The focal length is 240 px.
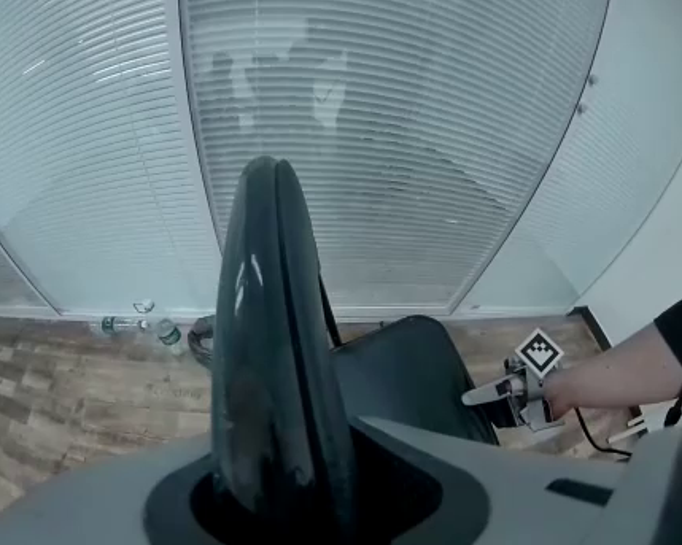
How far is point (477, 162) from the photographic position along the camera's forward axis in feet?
2.344

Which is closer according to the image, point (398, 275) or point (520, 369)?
point (520, 369)

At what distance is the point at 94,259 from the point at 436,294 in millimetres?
1601

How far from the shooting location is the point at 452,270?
42.69 inches

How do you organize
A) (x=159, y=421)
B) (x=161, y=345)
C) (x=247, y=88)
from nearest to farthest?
(x=247, y=88) → (x=159, y=421) → (x=161, y=345)

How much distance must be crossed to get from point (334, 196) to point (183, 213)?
49.5 centimetres

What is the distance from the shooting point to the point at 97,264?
28.97 inches

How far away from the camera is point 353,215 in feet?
2.651

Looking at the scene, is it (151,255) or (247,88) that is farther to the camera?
(151,255)

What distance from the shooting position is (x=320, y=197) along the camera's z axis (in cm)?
74.6

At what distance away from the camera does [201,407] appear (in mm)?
806

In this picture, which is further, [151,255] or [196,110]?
[151,255]

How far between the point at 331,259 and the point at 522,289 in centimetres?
117.6

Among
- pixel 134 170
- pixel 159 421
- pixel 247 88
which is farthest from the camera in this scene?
pixel 159 421

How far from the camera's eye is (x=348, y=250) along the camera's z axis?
916 millimetres

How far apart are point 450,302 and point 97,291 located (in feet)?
6.033

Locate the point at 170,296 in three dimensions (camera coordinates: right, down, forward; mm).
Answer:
(-779, 94, 942)

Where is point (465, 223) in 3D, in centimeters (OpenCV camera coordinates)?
(47.6, -19.6, 88.9)

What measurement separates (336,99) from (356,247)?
1.644 feet

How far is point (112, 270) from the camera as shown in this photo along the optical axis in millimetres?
778

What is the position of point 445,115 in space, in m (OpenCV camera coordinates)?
(0.296, -0.442, 0.603)

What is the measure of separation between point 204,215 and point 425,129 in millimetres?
698

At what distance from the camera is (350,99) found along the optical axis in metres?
0.554
